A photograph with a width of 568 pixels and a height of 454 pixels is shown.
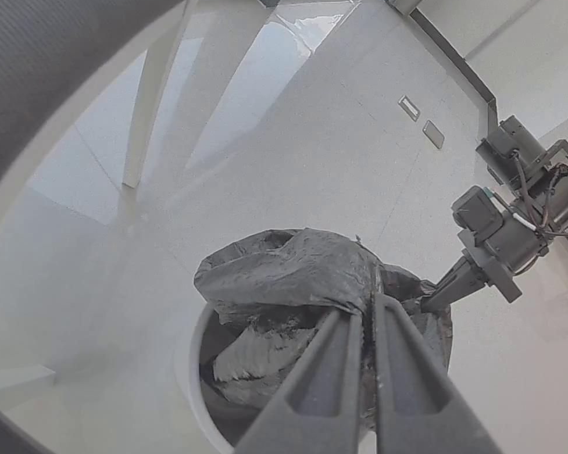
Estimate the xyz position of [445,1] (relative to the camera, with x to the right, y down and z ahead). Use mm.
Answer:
(1200, -1717, 1654)

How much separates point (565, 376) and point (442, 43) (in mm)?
2406

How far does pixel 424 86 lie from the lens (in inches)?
52.68

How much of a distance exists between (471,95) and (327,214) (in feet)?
6.236

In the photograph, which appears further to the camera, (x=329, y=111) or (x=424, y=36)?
(x=424, y=36)

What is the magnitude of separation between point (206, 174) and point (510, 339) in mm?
1111

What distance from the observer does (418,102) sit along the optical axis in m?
1.210

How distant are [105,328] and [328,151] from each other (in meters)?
0.629

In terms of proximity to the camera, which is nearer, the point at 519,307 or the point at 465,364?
the point at 465,364

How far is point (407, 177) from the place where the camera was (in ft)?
3.024

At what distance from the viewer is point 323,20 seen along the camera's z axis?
106.6 cm

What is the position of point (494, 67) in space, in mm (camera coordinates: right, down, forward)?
(1642, -1205, 1749)

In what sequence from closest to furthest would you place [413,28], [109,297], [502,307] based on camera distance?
[109,297], [502,307], [413,28]

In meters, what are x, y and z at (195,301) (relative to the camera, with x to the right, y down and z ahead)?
(-0.147, 0.125, 0.516)

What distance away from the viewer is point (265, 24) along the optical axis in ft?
2.800

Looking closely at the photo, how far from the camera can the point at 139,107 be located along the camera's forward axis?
33.8 cm

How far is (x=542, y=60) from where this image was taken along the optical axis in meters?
1.476

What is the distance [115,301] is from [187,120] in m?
0.370

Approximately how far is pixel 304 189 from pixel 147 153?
0.344 metres

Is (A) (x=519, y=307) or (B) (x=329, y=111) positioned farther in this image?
(A) (x=519, y=307)

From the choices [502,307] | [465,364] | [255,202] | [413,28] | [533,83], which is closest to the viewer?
[255,202]

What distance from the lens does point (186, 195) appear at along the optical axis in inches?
22.23

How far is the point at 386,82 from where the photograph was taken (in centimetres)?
113.0
